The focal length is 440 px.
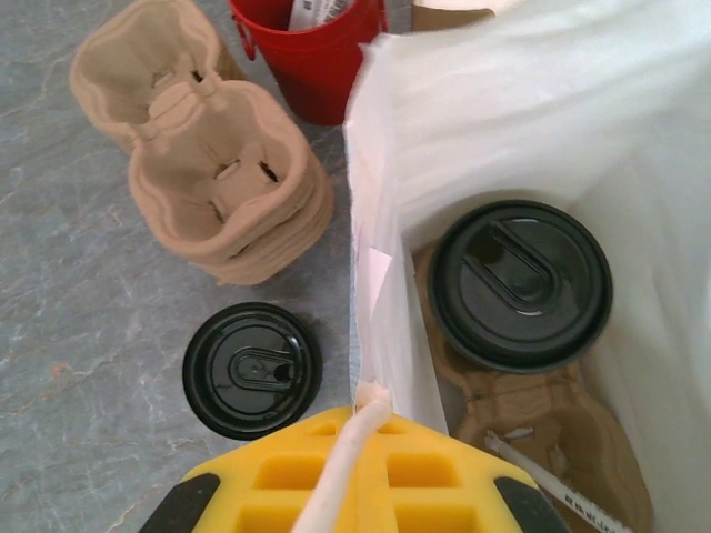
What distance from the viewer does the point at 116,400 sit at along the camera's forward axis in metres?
0.359

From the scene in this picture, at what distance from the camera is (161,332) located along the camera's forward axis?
36.3 centimetres

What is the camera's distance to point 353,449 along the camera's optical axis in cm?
7.1

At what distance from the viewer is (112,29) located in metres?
0.313

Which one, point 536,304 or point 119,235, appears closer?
point 536,304

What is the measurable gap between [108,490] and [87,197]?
9.95 inches

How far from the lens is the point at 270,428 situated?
0.946 feet

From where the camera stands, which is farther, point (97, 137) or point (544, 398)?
point (97, 137)

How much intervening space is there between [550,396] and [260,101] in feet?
0.767

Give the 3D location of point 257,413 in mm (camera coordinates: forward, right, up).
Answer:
(296, -63, -99)

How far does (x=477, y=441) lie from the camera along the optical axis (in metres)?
0.224

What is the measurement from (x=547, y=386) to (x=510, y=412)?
23 mm

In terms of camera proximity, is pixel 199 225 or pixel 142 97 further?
pixel 142 97

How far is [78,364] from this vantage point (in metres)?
0.369

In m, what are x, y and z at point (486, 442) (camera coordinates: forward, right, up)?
(0.227, 0.071, -0.092)

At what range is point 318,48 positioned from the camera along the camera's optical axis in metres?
0.280

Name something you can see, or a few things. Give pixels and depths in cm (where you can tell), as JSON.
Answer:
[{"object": "pulp tray", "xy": [544, 422]}, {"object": "bag handle", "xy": [333, 478], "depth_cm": 6.3}, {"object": "white bag", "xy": [533, 111]}, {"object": "red bucket", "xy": [311, 56], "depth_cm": 28.6}, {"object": "takeout coffee", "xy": [520, 283], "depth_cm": 20.5}]

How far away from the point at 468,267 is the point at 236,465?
0.530 feet
